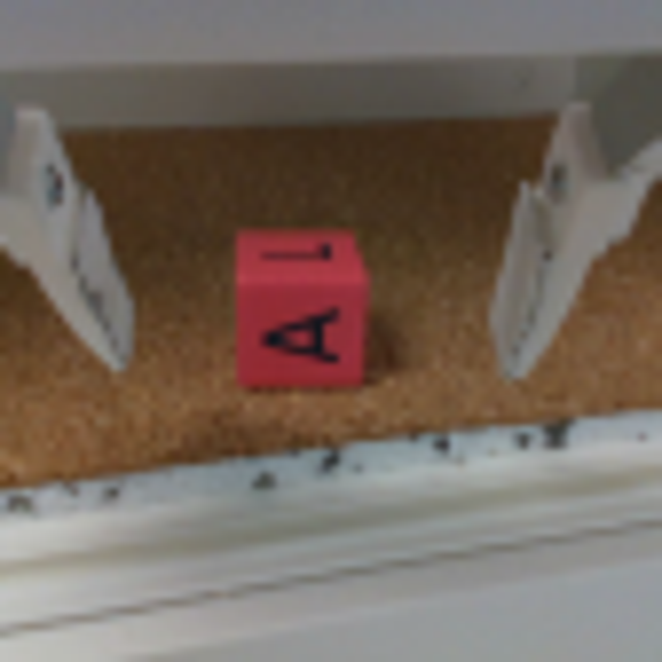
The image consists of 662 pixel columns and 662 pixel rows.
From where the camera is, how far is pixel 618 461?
0.237 m

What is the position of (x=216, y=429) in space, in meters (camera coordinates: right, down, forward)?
(-0.032, 0.026, 0.220)

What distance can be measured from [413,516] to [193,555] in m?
0.056

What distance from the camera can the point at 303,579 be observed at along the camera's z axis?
7.62 inches

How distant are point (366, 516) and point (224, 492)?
0.038 m

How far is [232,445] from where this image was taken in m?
0.214

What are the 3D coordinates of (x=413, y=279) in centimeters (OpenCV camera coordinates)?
(2.8, -2.0, 30.8)

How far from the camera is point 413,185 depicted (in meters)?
0.404

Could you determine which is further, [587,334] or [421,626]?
[587,334]

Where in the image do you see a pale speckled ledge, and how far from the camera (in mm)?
(358, 531), 207 mm

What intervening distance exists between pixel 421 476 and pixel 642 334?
10.0cm

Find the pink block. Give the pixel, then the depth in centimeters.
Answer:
(303,311), 22.3 centimeters

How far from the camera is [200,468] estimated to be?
21.3cm

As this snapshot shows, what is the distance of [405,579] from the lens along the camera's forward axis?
195 millimetres

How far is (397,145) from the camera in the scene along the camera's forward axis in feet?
1.513

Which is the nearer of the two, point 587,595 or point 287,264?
point 587,595

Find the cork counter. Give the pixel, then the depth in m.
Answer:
(161, 413), 0.225 m

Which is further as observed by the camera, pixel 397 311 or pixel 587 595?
pixel 397 311

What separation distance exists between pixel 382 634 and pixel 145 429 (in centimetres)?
8.0

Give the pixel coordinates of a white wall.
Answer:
[279,59]

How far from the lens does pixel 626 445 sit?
0.243m
